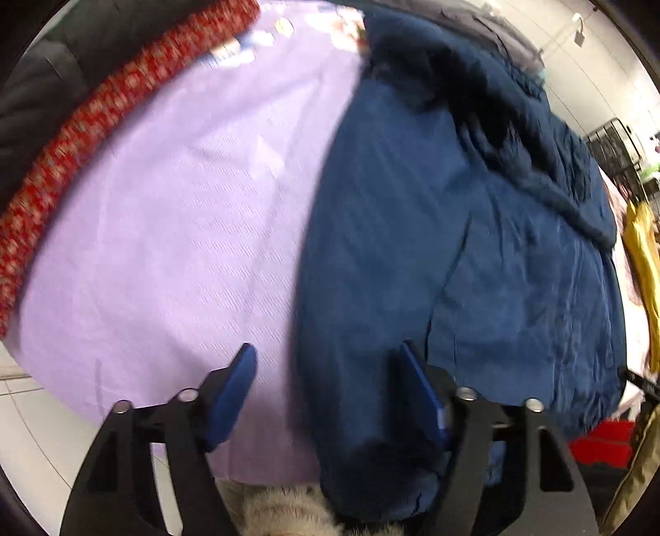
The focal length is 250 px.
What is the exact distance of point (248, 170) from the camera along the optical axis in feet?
0.495

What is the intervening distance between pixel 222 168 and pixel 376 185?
103 mm

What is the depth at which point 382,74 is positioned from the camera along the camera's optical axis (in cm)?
17.0

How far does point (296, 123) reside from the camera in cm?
16.5

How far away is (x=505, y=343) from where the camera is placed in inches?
5.85

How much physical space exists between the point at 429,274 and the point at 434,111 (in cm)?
15.0

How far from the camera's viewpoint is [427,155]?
0.159 m

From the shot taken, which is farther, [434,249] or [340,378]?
[434,249]

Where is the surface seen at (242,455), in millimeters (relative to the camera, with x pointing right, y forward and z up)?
(-51, 115, -105)

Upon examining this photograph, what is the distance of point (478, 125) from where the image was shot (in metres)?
0.187

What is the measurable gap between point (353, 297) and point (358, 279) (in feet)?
0.033

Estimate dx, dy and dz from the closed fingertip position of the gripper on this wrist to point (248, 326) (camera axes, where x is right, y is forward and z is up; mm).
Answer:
(-43, 1, 8)

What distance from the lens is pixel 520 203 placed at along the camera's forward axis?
170 mm

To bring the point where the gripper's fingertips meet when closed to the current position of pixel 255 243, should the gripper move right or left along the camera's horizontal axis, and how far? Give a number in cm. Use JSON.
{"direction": "left", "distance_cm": 4.3}

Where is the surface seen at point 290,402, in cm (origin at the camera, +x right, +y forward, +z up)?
(-2.2, 12.7, -6.9)

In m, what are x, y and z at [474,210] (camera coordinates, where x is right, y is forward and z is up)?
(0.106, 0.160, 0.049)

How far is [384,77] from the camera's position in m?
0.171

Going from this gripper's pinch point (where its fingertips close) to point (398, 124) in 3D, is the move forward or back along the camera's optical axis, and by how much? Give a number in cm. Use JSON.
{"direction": "forward", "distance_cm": 3.1}

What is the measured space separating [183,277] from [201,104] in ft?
0.493

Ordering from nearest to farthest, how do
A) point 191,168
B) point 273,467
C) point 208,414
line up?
point 208,414, point 273,467, point 191,168

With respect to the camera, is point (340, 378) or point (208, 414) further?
point (340, 378)

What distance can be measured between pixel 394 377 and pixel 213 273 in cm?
11.4

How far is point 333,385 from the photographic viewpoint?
11.7cm

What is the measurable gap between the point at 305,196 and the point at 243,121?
84 mm

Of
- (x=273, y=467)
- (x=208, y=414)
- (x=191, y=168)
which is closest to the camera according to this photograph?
(x=208, y=414)

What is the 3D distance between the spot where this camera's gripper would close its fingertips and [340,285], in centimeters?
3.1

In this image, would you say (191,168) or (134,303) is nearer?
(134,303)
